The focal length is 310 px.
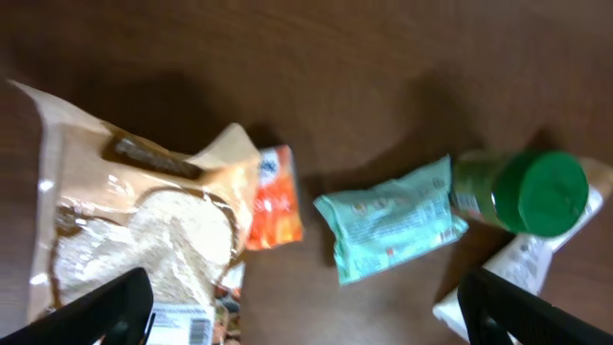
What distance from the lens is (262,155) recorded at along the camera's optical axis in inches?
9.22

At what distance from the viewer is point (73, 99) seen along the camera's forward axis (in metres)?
0.23

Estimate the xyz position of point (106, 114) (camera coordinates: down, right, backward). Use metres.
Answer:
(-0.044, -0.152, -0.233)

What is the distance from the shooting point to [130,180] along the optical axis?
0.719ft

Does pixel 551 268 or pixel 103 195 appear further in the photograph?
pixel 551 268

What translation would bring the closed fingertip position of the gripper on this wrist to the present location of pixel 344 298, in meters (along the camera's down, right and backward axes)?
(0.084, 0.036, -0.197)

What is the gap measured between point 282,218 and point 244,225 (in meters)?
0.03

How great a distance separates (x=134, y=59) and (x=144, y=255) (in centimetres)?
14.9

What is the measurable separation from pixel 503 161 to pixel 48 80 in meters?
0.35

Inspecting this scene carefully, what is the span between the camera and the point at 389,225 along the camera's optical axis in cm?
25.4

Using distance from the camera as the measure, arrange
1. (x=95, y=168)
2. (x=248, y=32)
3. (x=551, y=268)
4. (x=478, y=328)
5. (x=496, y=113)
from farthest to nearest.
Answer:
(x=551, y=268), (x=496, y=113), (x=248, y=32), (x=95, y=168), (x=478, y=328)

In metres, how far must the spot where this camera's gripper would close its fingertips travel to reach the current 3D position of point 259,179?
0.15

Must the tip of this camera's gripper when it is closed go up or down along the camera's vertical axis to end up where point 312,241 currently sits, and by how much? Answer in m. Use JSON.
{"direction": "down", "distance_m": 0.028}

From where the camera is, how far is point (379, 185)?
0.29 meters

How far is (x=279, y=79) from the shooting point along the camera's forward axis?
26.2 cm

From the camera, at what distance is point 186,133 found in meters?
0.25

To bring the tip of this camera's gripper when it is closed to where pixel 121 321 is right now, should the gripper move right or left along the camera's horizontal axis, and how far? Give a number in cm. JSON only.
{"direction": "left", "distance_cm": 4.8}

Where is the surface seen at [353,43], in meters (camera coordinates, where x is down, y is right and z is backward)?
(-0.114, 0.041, -0.274)

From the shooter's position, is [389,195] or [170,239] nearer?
[170,239]

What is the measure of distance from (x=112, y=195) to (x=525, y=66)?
0.40m

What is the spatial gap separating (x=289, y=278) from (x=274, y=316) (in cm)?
3.7

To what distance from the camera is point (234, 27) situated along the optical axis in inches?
9.83

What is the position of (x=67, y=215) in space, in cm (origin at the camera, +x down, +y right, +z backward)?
(3.0, -17.4, -22.3)

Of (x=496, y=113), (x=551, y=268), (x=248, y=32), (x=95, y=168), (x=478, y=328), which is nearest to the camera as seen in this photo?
(x=478, y=328)

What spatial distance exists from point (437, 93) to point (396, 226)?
0.14m

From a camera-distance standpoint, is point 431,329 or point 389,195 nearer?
point 389,195

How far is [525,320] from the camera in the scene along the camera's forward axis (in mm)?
68
